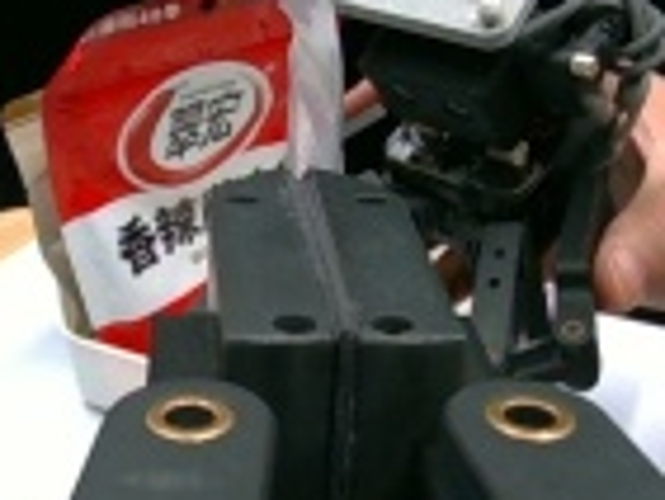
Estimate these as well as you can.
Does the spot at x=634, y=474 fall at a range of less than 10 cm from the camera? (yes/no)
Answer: yes
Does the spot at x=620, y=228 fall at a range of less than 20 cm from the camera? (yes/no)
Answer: no
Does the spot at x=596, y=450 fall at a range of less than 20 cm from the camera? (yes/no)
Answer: yes
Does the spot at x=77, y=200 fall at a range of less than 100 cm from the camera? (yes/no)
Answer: yes
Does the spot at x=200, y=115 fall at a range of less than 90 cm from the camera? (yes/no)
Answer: yes
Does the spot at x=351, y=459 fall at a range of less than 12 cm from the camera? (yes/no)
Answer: yes
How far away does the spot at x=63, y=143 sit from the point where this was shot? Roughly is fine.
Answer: The depth is 45 cm.
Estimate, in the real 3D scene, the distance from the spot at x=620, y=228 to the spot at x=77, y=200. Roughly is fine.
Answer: Around 26 cm, point to point.
